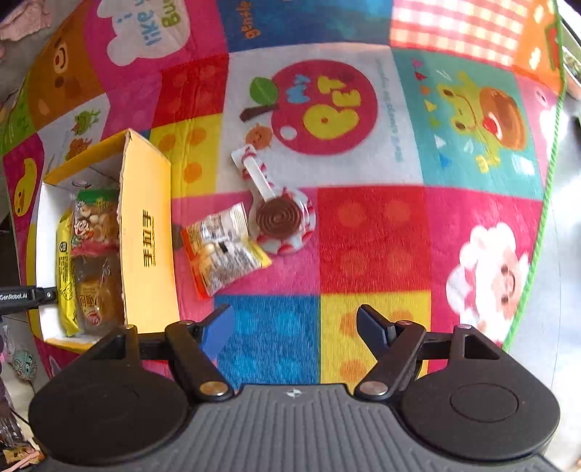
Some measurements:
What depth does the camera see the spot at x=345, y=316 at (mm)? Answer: 228 mm
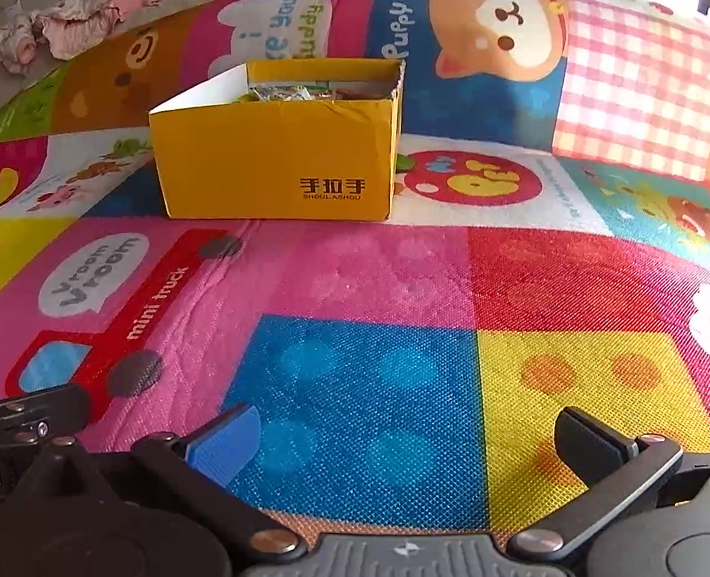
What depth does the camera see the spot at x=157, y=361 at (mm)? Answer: 186 mm
